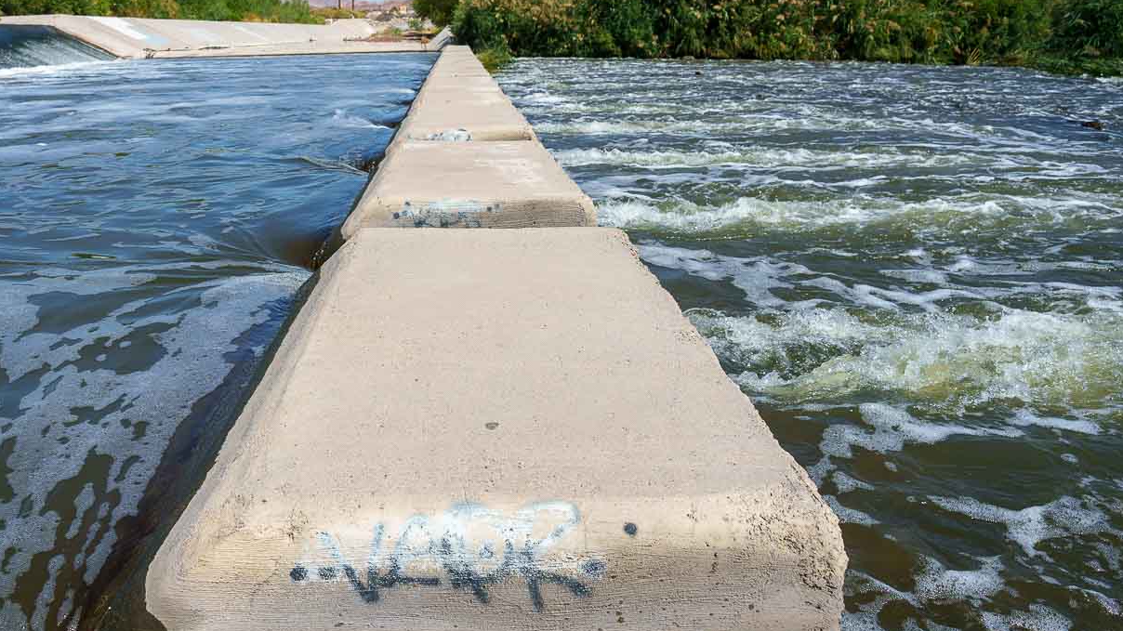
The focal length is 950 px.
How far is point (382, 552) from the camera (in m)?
1.317
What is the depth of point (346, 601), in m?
1.333
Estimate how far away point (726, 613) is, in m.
1.335
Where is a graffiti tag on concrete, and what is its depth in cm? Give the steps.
Position in the image: (461, 555)
Edges: (290, 569), (599, 558)
Apparent size = sqrt((599 - 290)**2 + (569 - 558)**2) = 309 px
Real size ~ 43.0 cm
Distance from the camera = focal length * real size / apparent size = 950 * 43.0 / 309 = 132.2 cm
